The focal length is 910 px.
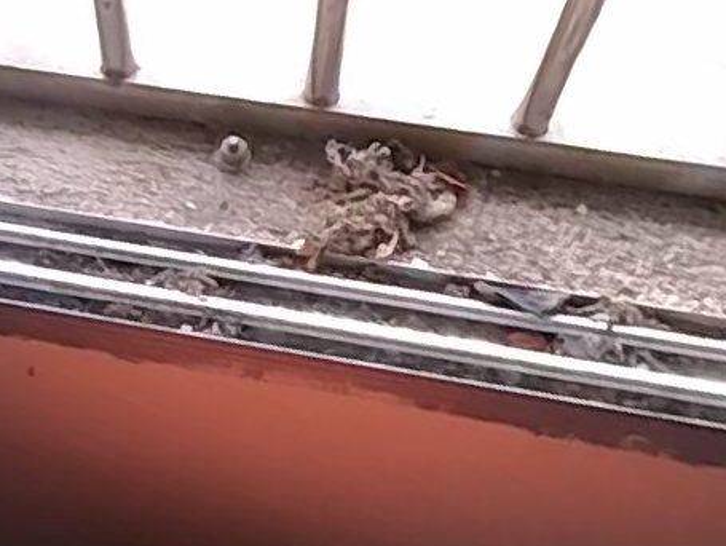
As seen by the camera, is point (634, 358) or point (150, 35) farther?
point (150, 35)

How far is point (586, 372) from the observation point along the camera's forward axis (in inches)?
17.48

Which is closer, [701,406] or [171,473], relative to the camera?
[701,406]

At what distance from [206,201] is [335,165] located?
0.071 meters

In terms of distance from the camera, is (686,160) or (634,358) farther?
(686,160)

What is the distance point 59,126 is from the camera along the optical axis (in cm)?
49.5

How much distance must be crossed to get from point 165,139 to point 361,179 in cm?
11.2

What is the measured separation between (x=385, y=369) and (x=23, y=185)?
0.214 metres

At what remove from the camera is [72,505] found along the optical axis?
1146 millimetres

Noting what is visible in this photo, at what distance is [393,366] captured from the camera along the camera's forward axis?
429 mm

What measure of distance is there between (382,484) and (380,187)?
59.0cm

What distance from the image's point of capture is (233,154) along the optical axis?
48.7cm

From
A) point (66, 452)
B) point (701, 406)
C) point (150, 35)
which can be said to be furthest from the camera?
point (150, 35)

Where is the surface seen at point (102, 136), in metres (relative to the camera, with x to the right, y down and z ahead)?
(-0.146, -0.077, 0.496)

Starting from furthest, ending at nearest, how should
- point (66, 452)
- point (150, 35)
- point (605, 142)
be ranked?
point (150, 35) → point (66, 452) → point (605, 142)

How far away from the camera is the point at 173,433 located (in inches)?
44.28

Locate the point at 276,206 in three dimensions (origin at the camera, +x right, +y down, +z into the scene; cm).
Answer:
(-4.7, -3.5, 48.3)

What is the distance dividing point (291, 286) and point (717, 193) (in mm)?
229

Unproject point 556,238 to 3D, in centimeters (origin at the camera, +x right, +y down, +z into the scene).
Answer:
(9.6, -1.8, 49.8)

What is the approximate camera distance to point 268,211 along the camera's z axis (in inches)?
18.94

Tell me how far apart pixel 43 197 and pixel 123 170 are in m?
0.046

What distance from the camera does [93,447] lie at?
1.133 metres

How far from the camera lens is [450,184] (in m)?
0.495
